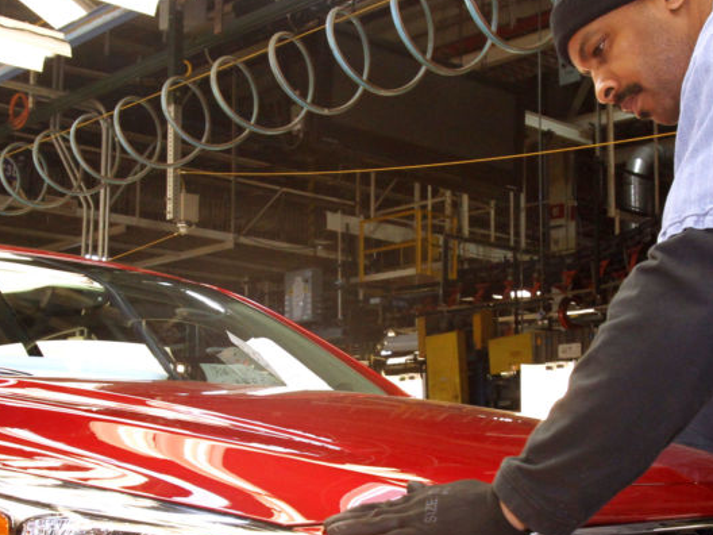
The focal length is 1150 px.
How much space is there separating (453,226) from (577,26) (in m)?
12.8

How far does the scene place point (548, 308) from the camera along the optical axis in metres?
10.5

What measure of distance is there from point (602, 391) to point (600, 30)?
0.57m

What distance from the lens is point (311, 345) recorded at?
9.53ft

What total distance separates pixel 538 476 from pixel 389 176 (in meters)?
12.0

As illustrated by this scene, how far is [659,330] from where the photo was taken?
3.60 ft

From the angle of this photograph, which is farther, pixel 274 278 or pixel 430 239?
pixel 274 278

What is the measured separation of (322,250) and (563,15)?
14452 mm

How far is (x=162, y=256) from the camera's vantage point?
51.1 feet

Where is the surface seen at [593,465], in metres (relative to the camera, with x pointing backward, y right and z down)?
(-1.10, 0.23, 0.19)

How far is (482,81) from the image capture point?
10.5m

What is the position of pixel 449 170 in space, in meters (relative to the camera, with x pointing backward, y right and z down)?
(-11.51, 0.92, -0.94)

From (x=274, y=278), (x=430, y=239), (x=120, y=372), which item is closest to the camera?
(x=120, y=372)

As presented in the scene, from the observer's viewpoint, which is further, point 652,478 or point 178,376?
point 178,376

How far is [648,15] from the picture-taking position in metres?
1.44

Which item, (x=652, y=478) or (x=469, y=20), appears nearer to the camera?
(x=652, y=478)

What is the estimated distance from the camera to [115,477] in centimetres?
133

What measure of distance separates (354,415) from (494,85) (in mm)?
9044

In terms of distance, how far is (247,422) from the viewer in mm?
1624

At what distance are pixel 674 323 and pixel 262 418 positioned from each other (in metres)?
0.75

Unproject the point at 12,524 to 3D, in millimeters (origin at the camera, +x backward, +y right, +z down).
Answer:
(-1286, -383, 288)

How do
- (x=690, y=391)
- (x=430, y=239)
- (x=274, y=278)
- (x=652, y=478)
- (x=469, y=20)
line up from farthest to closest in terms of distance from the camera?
1. (x=274, y=278)
2. (x=430, y=239)
3. (x=469, y=20)
4. (x=652, y=478)
5. (x=690, y=391)

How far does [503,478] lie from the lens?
3.80ft
